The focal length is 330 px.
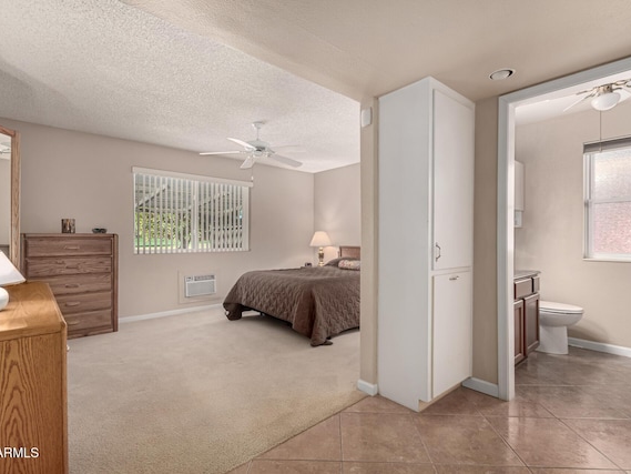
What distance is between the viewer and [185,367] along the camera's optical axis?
2.96 metres

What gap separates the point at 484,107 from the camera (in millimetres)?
2484

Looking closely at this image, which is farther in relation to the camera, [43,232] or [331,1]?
[43,232]

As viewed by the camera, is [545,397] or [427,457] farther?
[545,397]

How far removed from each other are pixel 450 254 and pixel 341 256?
12.4ft

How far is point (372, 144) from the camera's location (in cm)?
243

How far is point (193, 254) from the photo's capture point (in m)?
5.26

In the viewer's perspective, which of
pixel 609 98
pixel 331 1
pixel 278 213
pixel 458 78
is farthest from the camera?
pixel 278 213

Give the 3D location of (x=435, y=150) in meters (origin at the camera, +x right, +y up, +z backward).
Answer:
(0.77, 0.55, -2.15)

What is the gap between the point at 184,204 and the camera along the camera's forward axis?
17.0 feet

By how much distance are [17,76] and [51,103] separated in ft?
1.96

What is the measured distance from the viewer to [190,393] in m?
2.48

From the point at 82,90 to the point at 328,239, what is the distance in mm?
4405

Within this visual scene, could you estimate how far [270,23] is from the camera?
156cm

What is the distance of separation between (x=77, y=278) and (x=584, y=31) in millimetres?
4890

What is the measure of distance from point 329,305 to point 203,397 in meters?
1.74

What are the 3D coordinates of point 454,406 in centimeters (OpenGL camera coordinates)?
(94, -116, -228)

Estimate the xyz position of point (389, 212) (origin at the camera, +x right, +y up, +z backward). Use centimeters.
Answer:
(52, 17, -234)

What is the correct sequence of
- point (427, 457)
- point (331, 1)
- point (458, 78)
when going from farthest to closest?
point (458, 78)
point (427, 457)
point (331, 1)

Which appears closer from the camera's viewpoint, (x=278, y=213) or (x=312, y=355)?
(x=312, y=355)

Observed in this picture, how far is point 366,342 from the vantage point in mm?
2495

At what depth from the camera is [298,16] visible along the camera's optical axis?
4.96ft

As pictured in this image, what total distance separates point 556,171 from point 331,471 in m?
3.72
